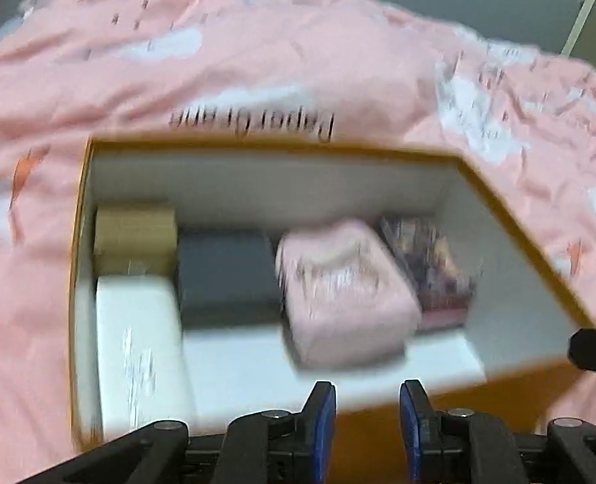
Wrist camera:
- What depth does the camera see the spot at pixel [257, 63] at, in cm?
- Looks like 53.9 centimeters.
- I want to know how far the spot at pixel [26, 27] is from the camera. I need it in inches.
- Roughly 22.3 inches from the viewpoint.
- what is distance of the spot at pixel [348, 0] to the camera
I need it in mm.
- Depth: 919 millimeters.
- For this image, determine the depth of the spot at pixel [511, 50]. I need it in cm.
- 107.9 centimeters from the camera.
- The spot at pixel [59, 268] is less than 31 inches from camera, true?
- Yep
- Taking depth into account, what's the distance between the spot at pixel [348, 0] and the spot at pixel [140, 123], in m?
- Just about 0.629 meters.
